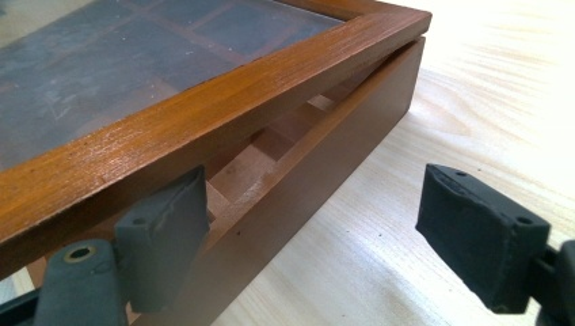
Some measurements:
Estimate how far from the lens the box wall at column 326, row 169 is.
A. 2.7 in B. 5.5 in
B
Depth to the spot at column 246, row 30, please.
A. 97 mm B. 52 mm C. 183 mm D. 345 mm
C
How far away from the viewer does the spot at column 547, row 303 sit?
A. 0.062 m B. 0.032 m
A
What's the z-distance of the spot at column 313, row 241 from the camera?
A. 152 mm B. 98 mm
A
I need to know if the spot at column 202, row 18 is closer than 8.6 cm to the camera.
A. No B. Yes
A
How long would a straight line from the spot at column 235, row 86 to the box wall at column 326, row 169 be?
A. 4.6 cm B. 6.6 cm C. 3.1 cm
B
